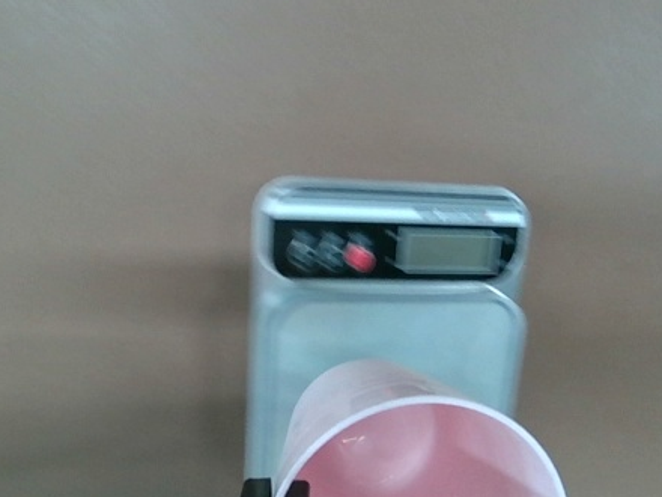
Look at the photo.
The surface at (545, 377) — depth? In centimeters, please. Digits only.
36.8
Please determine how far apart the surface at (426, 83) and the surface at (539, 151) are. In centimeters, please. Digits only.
7.7
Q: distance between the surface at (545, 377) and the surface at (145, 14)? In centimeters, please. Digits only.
30.6
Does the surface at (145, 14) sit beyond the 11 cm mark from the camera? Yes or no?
Yes.
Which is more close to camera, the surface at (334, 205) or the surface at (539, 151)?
surface at (334, 205)
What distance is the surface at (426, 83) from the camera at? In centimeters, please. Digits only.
31.2
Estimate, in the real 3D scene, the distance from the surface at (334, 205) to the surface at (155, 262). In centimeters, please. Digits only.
9.6
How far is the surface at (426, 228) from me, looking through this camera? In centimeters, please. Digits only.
30.0
